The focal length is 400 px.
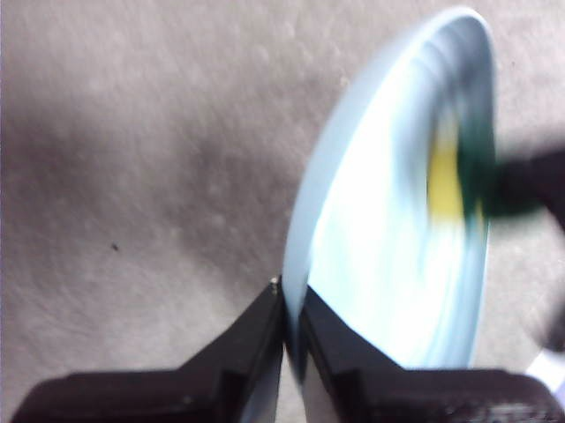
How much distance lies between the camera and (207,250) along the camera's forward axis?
26.2cm

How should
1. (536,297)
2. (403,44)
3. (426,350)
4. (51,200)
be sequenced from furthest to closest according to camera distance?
(536,297), (51,200), (426,350), (403,44)

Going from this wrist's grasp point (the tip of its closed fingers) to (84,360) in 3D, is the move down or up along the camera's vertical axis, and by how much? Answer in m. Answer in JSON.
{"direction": "down", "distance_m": 0.054}

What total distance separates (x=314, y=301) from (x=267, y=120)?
8.81 inches

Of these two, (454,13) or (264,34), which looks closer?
(454,13)

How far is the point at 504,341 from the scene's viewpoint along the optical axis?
357 mm

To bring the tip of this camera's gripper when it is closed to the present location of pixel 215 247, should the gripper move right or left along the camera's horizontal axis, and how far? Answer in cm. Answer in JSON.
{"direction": "left", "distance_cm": 4.9}

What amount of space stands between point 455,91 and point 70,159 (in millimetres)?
218

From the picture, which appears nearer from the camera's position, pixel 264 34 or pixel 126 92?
pixel 126 92

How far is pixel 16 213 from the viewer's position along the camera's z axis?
0.741 feet

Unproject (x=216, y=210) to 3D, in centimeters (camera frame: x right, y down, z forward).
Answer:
(-4.9, -0.1, 27.2)

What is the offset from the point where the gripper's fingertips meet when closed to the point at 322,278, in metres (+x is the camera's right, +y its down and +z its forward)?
(0.012, -0.003, 0.010)

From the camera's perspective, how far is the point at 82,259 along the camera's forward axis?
0.232 metres

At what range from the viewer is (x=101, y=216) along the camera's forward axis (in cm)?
24.2

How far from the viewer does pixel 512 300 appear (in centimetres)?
37.4

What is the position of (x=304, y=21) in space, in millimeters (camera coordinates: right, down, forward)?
(13, -170, 358)

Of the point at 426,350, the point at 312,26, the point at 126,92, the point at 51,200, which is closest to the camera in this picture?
the point at 426,350

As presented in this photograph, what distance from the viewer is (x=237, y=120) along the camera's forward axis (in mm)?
299

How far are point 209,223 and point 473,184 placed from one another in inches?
6.36

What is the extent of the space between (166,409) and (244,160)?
247mm

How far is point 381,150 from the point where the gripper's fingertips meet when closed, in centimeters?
6.7

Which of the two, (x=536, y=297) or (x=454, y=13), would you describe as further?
(x=536, y=297)

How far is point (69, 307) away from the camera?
0.730 ft

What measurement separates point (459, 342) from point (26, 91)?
0.298 metres

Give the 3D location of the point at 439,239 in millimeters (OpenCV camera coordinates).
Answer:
(75, 14, 201)

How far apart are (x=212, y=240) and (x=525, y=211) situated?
182mm

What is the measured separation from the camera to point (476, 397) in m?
0.053
